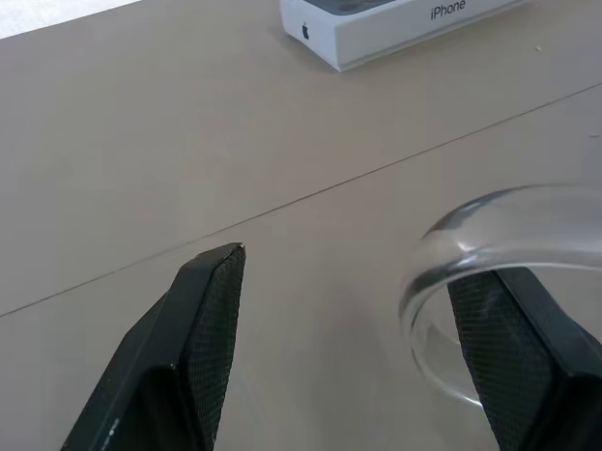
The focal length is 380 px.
> Can you tell how far pixel 153,309 is from the camera?
Its depth is about 68 millimeters.
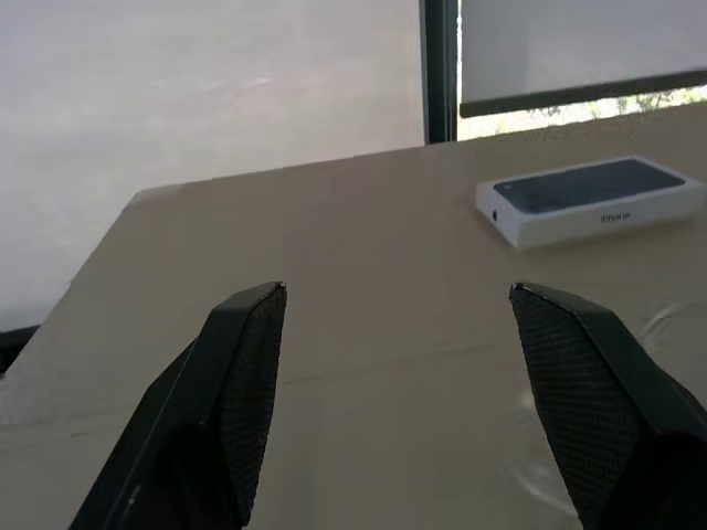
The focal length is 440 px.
> Can you tell how far pixel 431,85 is from the camera?
Its depth is about 751 millimeters.
